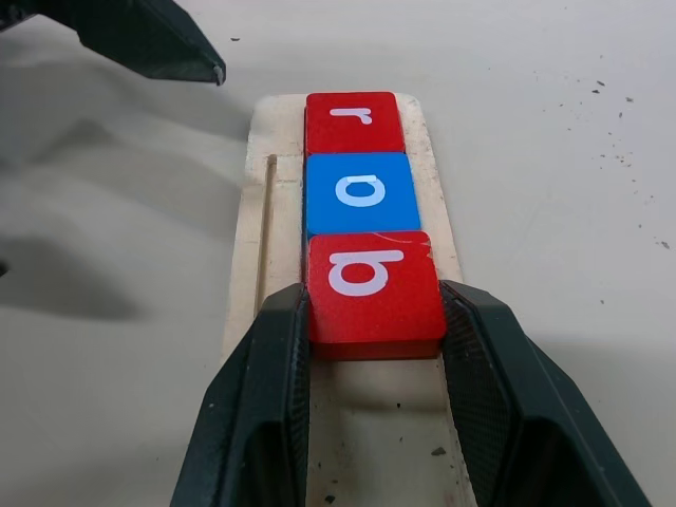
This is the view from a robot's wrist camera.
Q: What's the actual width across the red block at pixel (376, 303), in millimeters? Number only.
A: 29
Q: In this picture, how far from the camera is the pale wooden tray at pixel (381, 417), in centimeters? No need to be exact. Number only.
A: 9
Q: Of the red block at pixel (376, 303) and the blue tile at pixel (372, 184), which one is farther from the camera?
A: blue tile
